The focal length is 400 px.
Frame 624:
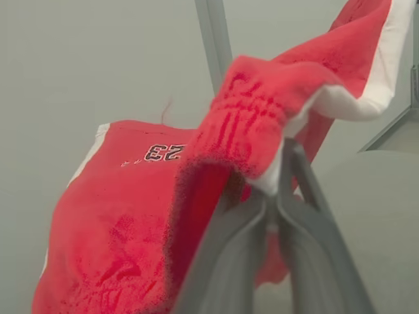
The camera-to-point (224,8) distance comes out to 74 centimeters.
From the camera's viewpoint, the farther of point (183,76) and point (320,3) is point (320,3).
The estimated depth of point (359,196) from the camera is 55 centimeters.
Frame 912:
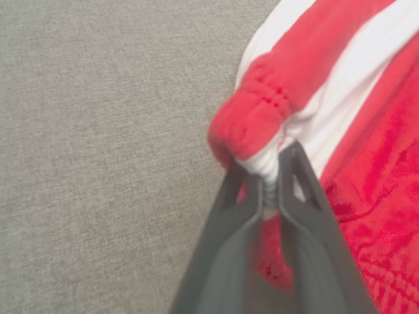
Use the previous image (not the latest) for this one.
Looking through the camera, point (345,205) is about 54 centimeters away.
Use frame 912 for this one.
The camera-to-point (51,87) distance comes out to 20 centimeters.
